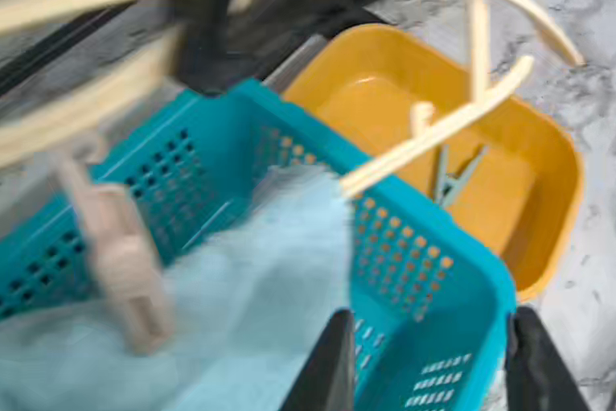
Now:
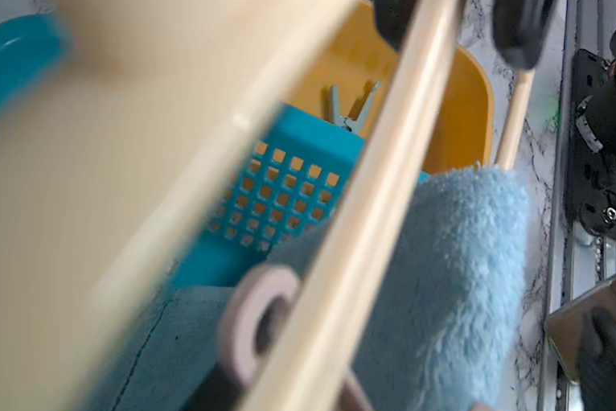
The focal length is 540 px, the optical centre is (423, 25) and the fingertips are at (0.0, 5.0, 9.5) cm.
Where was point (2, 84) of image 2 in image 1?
[200, 117]
